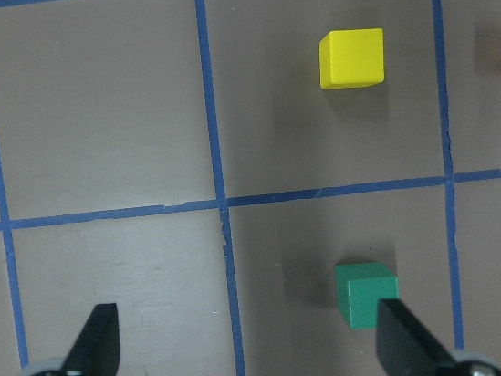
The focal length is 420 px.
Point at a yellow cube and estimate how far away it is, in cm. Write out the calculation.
Position in the image: (349, 54)
Edge pixels: (319, 60), (383, 57)
Span in the image = √((383 − 319)² + (60 − 57)²) = 64 px
Physical span ≈ 6.0 cm
Depth = focal length × physical span / span in the image = 420 × 6.0 / 64 = 39.4 cm
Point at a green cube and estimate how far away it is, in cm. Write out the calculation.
Position in the image: (364, 284)
Edge pixels: (365, 263), (370, 328)
Span in the image = √((370 − 365)² + (328 − 263)²) = 65 px
Physical span ≈ 6.5 cm
Depth = focal length × physical span / span in the image = 420 × 6.5 / 65 = 42.0 cm
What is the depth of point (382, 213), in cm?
45.1
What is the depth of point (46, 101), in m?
0.455
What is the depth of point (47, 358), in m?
0.474
